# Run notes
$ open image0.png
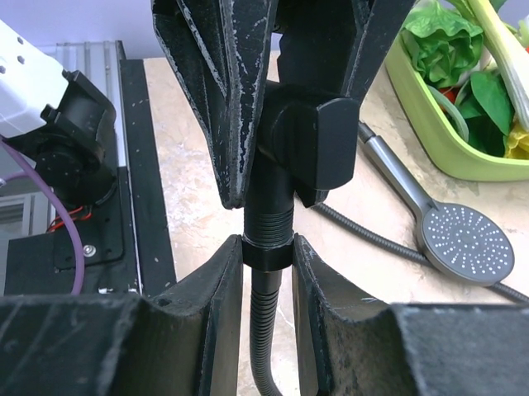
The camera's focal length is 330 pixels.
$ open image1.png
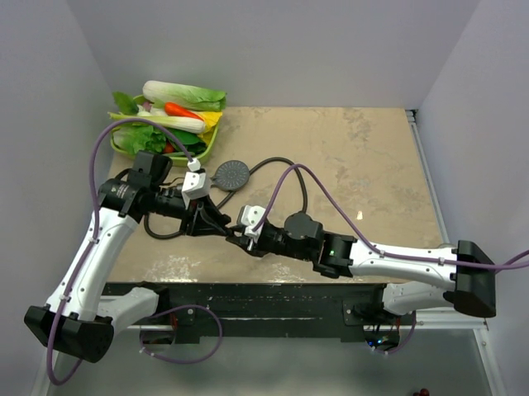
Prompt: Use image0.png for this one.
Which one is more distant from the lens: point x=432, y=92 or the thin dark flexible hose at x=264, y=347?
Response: Point x=432, y=92

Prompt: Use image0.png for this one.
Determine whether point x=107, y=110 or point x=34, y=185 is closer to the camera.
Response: Point x=107, y=110

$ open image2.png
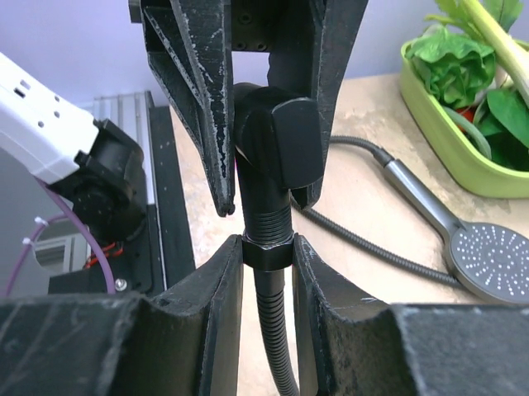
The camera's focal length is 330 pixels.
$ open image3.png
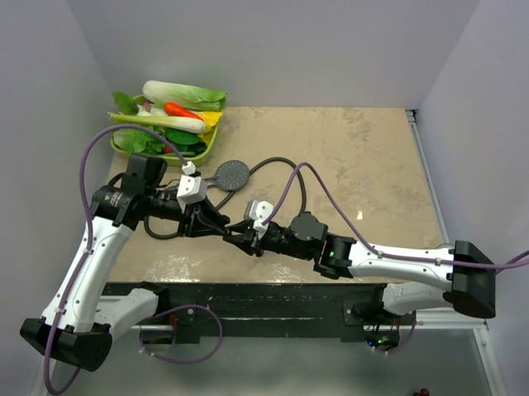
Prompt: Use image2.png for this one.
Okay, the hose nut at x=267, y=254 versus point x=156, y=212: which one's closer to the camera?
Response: The hose nut at x=267, y=254

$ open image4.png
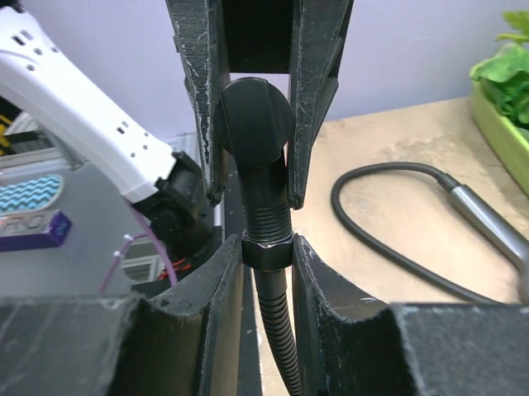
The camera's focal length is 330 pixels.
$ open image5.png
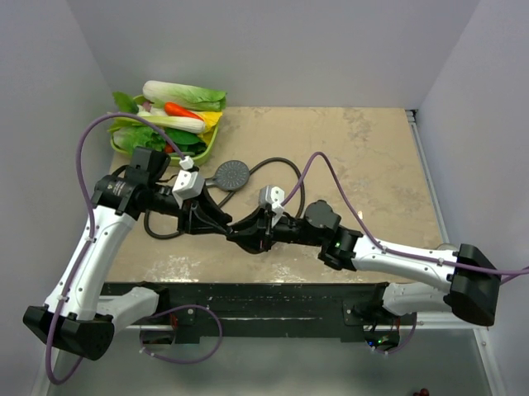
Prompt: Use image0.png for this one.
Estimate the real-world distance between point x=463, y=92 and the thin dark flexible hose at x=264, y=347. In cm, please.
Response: 48 centimeters

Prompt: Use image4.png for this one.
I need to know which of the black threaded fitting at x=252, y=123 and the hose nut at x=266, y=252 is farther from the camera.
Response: The hose nut

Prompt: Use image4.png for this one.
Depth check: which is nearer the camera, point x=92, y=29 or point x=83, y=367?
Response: Point x=83, y=367

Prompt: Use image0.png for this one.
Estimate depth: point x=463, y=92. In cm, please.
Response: 47 centimeters

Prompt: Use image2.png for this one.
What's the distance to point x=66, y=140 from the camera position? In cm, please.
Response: 28 centimeters

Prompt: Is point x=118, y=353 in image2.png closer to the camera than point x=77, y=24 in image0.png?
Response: Yes

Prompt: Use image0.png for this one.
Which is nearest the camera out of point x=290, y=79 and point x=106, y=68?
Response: Point x=290, y=79

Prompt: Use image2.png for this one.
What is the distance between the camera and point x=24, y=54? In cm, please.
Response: 50 centimeters

